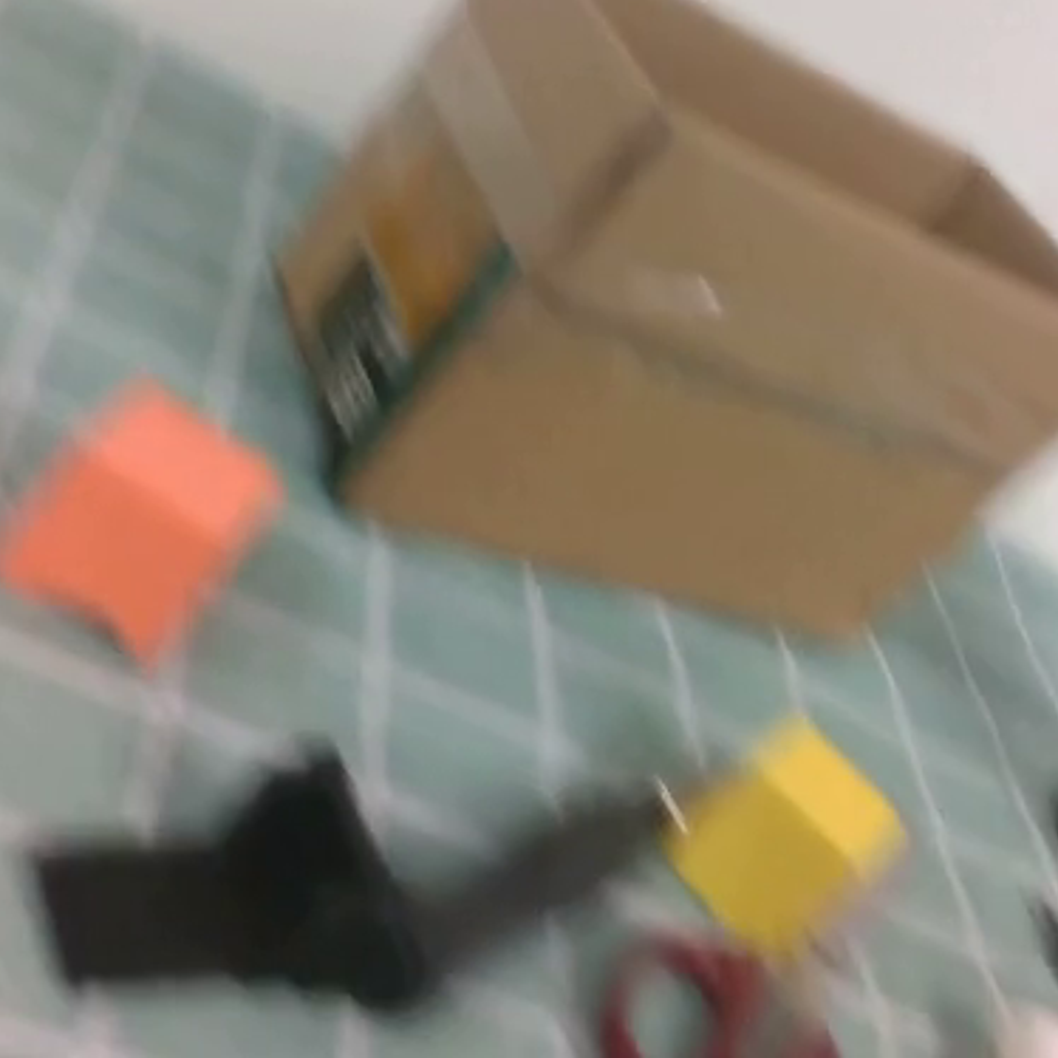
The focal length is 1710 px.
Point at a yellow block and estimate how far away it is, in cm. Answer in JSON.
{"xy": [787, 835], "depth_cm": 39.3}
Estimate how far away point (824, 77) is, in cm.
50.4
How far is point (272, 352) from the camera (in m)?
0.475
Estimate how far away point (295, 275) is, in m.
0.491
